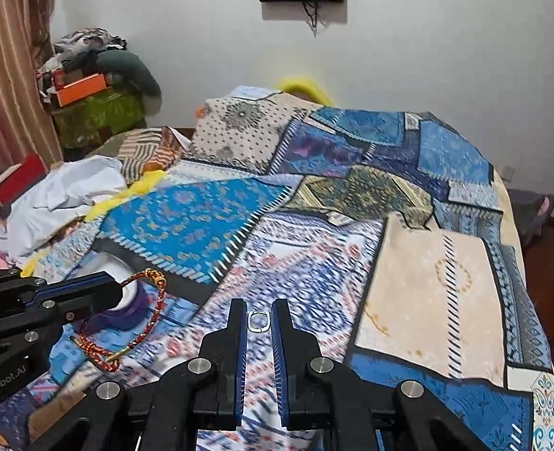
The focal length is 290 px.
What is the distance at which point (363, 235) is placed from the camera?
0.31m

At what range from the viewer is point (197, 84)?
4.924 ft

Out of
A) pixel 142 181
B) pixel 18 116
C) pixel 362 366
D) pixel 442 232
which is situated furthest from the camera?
pixel 18 116

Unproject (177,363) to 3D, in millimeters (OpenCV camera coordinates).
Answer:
(-77, 108, 203)

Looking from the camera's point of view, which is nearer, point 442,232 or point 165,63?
point 442,232

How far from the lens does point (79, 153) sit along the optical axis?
145.9 centimetres

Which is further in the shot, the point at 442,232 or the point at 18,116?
the point at 18,116

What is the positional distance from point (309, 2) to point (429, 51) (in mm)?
598

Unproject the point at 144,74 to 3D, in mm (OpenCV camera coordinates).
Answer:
(-741, -877, 1397)

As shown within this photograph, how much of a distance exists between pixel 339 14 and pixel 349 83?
0.36 m

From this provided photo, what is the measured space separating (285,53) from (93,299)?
57.50 inches

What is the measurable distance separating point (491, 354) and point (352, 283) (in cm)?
16.4

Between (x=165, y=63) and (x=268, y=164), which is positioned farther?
(x=165, y=63)

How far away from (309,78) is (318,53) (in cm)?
14.2

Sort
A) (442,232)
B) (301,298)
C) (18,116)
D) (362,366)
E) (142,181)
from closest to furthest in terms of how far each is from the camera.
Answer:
1. (362,366)
2. (301,298)
3. (442,232)
4. (142,181)
5. (18,116)

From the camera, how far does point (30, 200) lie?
67.4 centimetres

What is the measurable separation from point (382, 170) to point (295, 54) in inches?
41.88

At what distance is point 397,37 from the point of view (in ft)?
3.52

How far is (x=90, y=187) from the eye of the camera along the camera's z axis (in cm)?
77.0

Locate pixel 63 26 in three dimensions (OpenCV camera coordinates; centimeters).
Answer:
(-151.1, -149.9, 132.8)

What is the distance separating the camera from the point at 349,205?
45.7 cm

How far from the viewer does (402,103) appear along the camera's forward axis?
1271 mm

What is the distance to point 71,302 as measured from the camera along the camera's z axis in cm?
12.5
